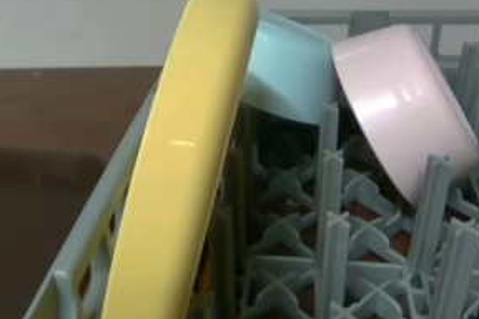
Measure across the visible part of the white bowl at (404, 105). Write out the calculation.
Actual span ≈ 5.6 cm
Edges: (362, 131), (447, 85)
Span in pixels = √((447 − 362)² + (131 − 85)²) = 97 px
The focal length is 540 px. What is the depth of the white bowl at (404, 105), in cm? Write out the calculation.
Distance = focal length × actual span ÷ span in pixels = 540 × 5.6 ÷ 97 = 31.2 cm
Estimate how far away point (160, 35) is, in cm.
60.2
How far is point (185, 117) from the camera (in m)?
0.153
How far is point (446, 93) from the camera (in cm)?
30.2
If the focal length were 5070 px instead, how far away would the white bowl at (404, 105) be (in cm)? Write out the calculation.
Distance = focal length × actual span ÷ span in pixels = 5070 × 5.6 ÷ 97 = 292.7 cm
